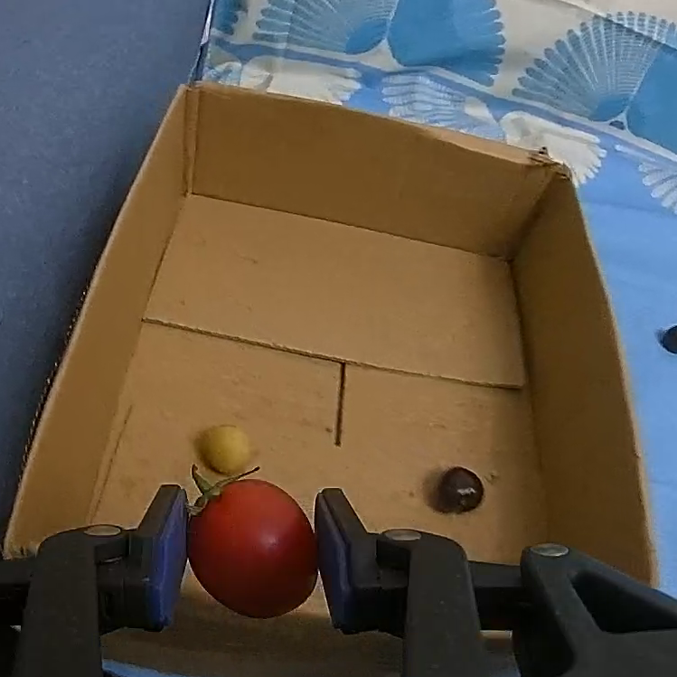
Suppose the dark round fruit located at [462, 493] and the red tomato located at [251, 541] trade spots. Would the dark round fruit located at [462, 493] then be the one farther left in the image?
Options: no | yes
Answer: yes
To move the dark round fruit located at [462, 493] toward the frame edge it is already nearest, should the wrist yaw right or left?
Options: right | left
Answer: left
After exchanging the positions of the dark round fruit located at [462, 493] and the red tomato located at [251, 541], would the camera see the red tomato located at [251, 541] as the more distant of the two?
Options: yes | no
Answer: yes
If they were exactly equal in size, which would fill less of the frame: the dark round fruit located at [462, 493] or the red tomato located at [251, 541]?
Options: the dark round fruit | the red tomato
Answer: the dark round fruit
